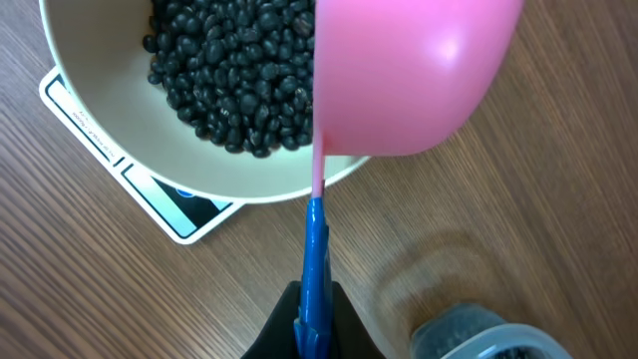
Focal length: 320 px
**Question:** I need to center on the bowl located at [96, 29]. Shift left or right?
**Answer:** left

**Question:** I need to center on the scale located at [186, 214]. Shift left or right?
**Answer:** left

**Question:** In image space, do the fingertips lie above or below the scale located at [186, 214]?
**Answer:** below

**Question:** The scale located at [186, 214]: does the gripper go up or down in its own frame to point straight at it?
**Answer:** down

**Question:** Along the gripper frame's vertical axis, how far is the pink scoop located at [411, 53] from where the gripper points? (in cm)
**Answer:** up: 7 cm

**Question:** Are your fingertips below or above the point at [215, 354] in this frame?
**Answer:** above

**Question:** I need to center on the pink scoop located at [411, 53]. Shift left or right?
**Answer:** right

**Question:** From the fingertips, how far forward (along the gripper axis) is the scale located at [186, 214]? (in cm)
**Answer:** approx. 14 cm

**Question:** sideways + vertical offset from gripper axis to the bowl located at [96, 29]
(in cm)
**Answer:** left: 11 cm and up: 7 cm

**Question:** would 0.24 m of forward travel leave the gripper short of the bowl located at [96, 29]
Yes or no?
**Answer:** no

